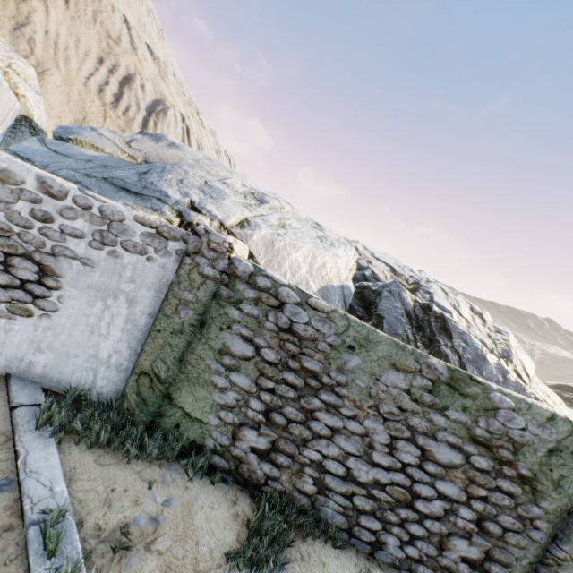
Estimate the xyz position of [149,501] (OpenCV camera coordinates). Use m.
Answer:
(-1.62, 2.56, 3.40)

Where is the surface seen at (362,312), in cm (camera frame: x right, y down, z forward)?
(199, 67, 754)

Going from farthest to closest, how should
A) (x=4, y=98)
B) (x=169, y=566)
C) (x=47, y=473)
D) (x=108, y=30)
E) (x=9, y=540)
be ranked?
(x=108, y=30)
(x=4, y=98)
(x=47, y=473)
(x=169, y=566)
(x=9, y=540)

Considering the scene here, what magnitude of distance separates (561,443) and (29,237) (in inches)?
305

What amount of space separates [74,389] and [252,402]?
2.63 meters

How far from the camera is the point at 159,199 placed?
5562mm

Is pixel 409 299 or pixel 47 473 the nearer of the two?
pixel 47 473

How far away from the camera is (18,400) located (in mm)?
3826

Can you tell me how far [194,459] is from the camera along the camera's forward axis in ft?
13.7

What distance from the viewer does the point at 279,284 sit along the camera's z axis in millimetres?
4113

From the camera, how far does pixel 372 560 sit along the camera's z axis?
4043 millimetres

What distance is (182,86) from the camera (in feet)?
177

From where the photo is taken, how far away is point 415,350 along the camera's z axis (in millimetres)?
4016

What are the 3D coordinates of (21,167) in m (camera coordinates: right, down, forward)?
(-3.58, -1.60, 3.87)

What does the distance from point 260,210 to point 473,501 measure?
262 inches

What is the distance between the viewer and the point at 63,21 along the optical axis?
87.2 feet

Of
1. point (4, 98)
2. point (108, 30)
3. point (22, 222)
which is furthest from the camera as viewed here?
point (108, 30)

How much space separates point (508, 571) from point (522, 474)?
137 centimetres

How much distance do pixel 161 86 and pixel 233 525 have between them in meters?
43.7

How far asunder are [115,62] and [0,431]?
38.7 meters

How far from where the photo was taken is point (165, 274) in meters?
4.30

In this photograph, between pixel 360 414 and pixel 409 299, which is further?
pixel 409 299
